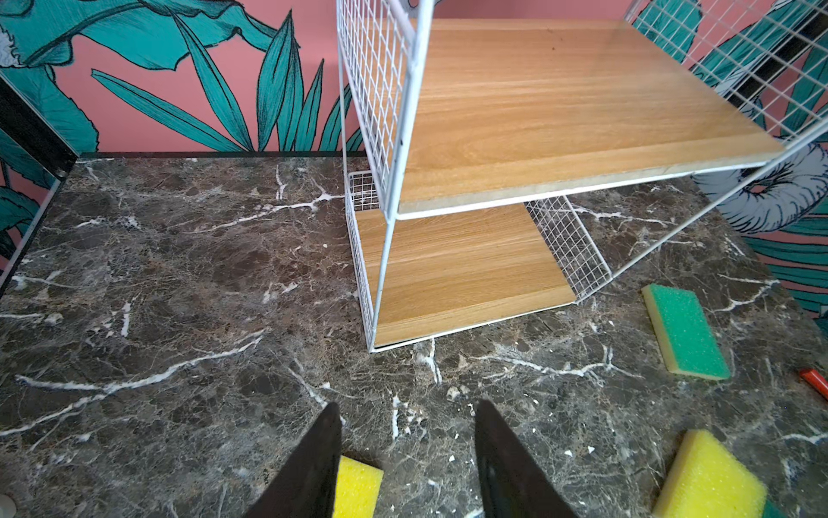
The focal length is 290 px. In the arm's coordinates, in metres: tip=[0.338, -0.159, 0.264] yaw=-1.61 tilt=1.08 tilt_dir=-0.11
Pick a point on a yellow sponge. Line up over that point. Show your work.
Yellow sponge: pixel (711, 486)
Where the gripper would land: (367, 451)
Gap right in the image ≈ 0.359 m
Gap up in the image ≈ -0.030 m
Image right, in the arm's axes = (cos(yaw), sin(yaw)) = (cos(-1.61), sin(-1.61)) = (-0.039, -0.999)
Image up, in the arm's axes = (-sin(yaw), cos(yaw)) = (0.999, -0.039)
Move = gap right · image right + gap up · image up = 0.359 · (-0.039, -0.999) + (-0.030) · (0.999, -0.039) = (-0.044, -0.357) m
Target = tip + move = (0.338, -0.159) + (-0.044, -0.357) = (0.294, -0.516) m
Length of the move = √((-0.044)² + (-0.357)²) = 0.360 m
Lined up before the move (within 0.02 m)? 0.360 ≥ 0.02, so no
